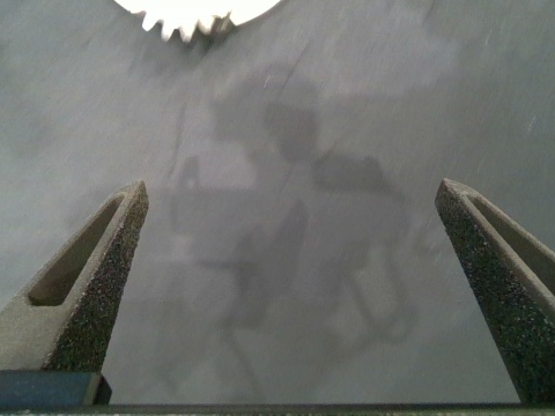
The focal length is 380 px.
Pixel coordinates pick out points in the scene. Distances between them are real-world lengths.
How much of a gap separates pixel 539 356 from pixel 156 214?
201mm

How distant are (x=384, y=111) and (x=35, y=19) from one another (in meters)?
0.20

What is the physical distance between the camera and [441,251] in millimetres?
232

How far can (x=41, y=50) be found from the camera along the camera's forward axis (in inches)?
8.19

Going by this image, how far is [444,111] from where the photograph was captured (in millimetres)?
210

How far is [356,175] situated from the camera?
0.725 ft

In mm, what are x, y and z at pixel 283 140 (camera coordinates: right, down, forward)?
(3, -39, 217)

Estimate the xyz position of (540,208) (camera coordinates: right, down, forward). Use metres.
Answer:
(0.151, 0.000, 0.223)

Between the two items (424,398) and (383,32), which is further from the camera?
(424,398)

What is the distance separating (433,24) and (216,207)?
0.508ft

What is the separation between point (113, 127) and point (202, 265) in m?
0.10

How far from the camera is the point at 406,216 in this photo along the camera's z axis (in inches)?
8.92

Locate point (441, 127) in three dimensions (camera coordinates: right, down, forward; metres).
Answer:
(0.090, -0.045, 0.213)

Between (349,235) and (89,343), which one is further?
(349,235)

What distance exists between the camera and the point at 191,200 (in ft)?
0.75

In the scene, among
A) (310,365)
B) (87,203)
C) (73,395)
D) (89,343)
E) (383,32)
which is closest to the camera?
(73,395)

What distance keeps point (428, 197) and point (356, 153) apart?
5.0cm

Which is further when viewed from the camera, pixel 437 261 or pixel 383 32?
pixel 437 261

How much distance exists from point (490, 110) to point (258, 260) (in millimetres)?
157

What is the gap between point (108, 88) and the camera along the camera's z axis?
8.36 inches

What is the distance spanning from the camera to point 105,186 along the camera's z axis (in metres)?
0.23

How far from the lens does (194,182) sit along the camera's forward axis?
0.23 metres

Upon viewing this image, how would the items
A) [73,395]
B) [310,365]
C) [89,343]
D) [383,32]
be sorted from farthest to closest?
[310,365] > [383,32] > [89,343] > [73,395]
